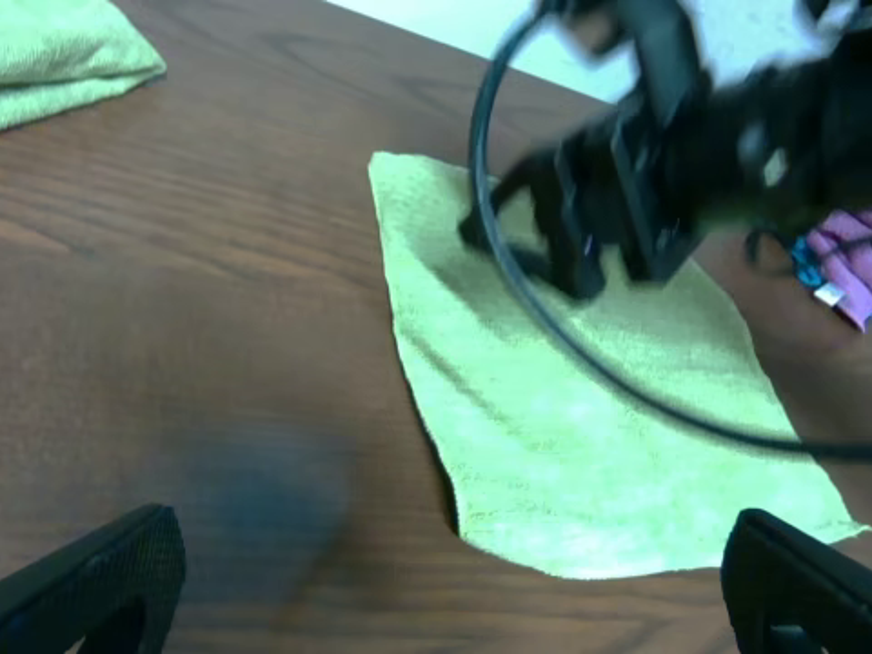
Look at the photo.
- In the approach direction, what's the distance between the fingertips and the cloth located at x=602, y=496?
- 0.175 m
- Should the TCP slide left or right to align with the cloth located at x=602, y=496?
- right
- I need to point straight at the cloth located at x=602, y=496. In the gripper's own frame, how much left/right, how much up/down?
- 0.084 m to the right, 0.149 m down
